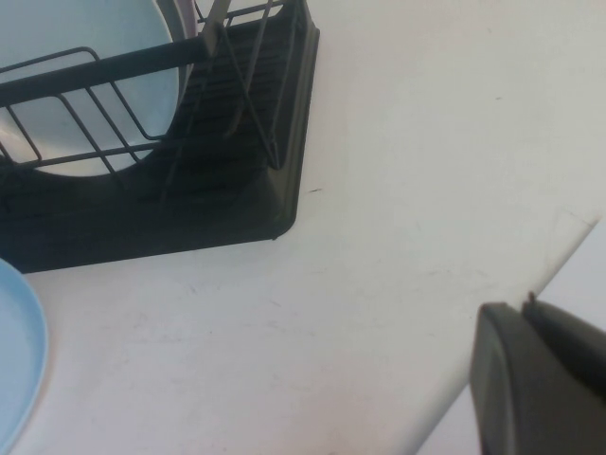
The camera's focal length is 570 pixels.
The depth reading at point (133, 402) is 294 mm.
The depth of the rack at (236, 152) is 374 mm.
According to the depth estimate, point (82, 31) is 404 mm from the camera.
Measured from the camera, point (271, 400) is 271 mm away.
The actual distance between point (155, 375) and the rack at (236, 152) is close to 151 mm.
